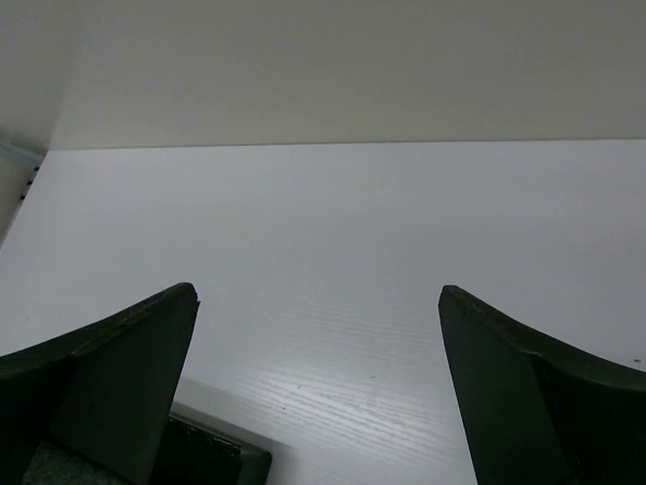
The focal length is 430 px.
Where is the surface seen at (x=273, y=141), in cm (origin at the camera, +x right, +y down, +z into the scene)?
(-6.0, -12.2, 51.9)

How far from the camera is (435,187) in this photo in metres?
0.415

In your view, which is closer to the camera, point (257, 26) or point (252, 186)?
point (257, 26)

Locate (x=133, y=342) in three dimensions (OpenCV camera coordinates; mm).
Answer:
(-47, 24, 105)

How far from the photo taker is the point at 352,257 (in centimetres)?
42.6

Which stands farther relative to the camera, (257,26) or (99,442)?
(257,26)

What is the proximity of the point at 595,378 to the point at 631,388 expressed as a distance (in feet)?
0.035

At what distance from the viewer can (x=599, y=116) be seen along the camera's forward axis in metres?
0.337

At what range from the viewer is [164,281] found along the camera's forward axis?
0.524 m

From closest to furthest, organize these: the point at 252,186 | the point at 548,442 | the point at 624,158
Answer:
the point at 548,442 → the point at 624,158 → the point at 252,186

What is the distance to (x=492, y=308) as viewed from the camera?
117 millimetres

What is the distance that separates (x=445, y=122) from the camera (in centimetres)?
39.6

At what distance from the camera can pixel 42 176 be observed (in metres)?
0.742

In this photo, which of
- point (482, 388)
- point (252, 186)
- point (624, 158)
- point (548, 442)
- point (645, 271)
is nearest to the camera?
point (548, 442)

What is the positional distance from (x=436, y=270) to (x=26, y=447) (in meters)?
0.349

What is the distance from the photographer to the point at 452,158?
41.8 cm

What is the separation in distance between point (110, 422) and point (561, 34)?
12.78 inches

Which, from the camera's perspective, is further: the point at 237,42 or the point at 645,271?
the point at 237,42

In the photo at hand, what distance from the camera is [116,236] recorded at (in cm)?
59.5

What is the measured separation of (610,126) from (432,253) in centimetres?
18.1

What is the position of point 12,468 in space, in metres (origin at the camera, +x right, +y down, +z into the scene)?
(-0.049, 0.036, 0.069)

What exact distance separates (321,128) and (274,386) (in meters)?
0.271

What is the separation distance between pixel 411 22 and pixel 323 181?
0.209 m
